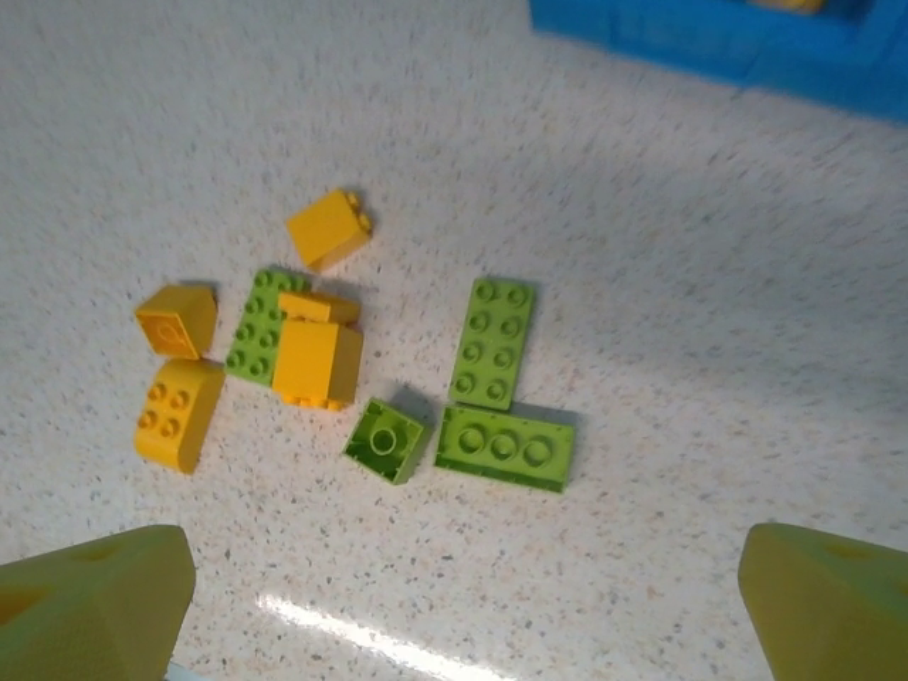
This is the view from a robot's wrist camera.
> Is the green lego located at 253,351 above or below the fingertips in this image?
Above.
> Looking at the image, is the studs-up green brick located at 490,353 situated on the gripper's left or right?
Right.
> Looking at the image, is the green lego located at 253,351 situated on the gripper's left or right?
Left.
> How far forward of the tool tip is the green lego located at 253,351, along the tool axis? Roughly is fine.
0.21 m.
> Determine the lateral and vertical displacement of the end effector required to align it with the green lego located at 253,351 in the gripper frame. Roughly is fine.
0.12 m to the left / 0.07 m down.
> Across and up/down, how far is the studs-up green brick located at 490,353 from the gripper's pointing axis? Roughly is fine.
0.01 m to the right / 0.05 m down.
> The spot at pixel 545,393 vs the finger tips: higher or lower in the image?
Higher.
